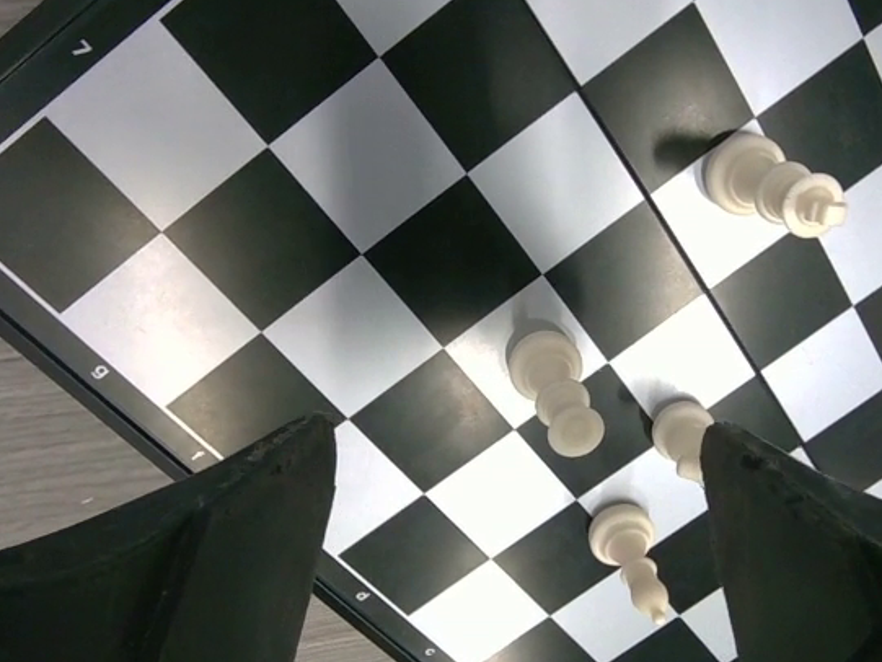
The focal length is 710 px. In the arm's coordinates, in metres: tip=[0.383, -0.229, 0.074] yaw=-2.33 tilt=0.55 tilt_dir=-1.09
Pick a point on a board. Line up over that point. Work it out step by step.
Board: pixel (305, 165)
Spot straight below the gripper: (489, 359)
Gap right in the picture ≈ -0.040 m
Gap up in the picture ≈ 0.051 m
Picture right, in the arm's axes = (cos(yaw), sin(yaw)) = (cos(-2.33), sin(-2.33)) = (-0.688, -0.725)
Picture up, in the arm's axes = (-sin(yaw), cos(yaw)) = (0.725, -0.688)
Move = gap right × picture right + gap up × picture up = -0.040 × (-0.688, -0.725) + 0.051 × (0.725, -0.688) = (0.064, -0.006) m
Target = tip + move = (0.383, -0.229) + (0.064, -0.006) = (0.447, -0.235) m
Length of the move = √(0.064² + (-0.006)²) = 0.064 m
Lined up already (within 0.02 m)? 0.064 ≥ 0.02, so no
